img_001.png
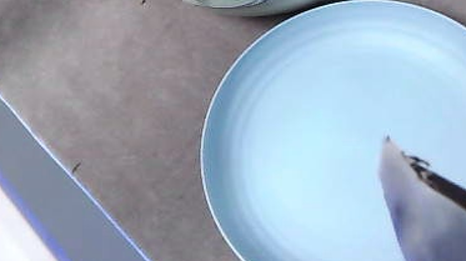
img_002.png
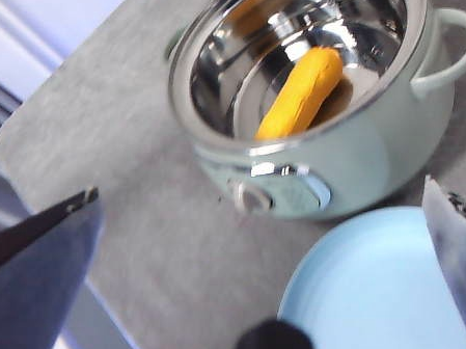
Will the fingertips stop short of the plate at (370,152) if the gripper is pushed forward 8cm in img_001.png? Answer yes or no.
yes

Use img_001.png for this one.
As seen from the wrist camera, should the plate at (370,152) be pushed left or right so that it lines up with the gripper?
left

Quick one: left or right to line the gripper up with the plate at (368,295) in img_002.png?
right

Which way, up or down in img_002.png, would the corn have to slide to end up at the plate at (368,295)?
down

